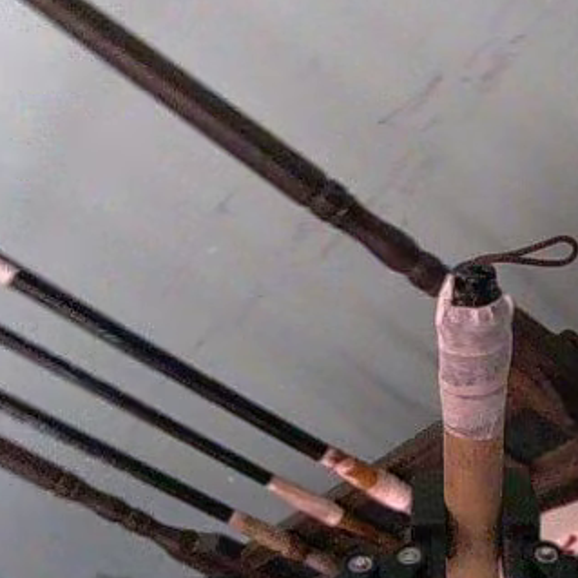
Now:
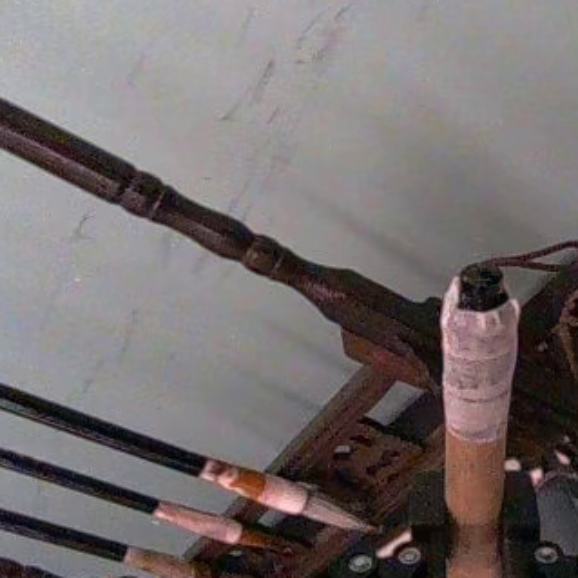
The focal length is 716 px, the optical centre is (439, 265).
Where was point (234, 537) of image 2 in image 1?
[335, 520]
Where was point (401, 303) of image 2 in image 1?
[544, 334]
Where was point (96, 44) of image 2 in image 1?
[279, 38]
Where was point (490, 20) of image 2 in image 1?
out of view
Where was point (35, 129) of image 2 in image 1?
[247, 129]
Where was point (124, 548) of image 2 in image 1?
[230, 510]
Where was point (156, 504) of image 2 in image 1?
[270, 477]
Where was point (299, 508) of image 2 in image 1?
[404, 505]
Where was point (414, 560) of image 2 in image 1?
on the gripper
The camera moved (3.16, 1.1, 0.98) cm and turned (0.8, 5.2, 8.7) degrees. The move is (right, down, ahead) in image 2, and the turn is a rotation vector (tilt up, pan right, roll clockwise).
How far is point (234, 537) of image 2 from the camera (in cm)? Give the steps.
Match in image 1: (335, 520)
Lens distortion: small
With the camera's turn undone = (335, 520) rotated by (-0.8, -5.2, -8.7) degrees = (309, 553)
Parallax in x = 309 - 234 = 75 px
Pixels from centre = 309 - 439 = -130 px
Depth = (focal length * move right - pixels from centre * move ahead) / parallax = (716 * 3.16 - (-130) * 0.98) / 75 = (2262.56 - (-127.4)) / 75 = 2389.96 / 75 = 31.9 cm
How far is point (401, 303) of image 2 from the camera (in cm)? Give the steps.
Match in image 1: (544, 334)
Lens distortion: small
With the camera's turn undone = (544, 334) rotated by (-0.8, -5.2, -8.7) degrees = (489, 332)
Parallax in x = 489 - 401 = 88 px
Pixels from centre = 489 - 439 = 50 px
Depth = (focal length * move right - pixels from centre * move ahead) / parallax = (716 * 3.16 - 50 * 0.98) / 88 = (2262.56 - 49) / 88 = 2213.56 / 88 = 25.2 cm
